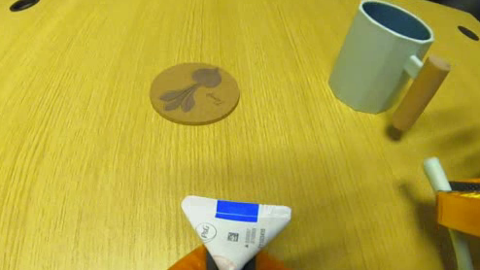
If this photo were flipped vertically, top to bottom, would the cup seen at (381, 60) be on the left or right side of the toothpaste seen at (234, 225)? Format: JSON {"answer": "right"}
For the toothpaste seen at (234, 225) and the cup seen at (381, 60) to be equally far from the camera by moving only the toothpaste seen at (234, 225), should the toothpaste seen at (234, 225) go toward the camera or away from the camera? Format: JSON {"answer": "away from the camera"}
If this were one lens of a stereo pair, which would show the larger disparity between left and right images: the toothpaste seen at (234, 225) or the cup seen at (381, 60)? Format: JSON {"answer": "the toothpaste"}
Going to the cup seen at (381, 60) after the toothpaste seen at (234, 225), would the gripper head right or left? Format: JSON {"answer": "right"}
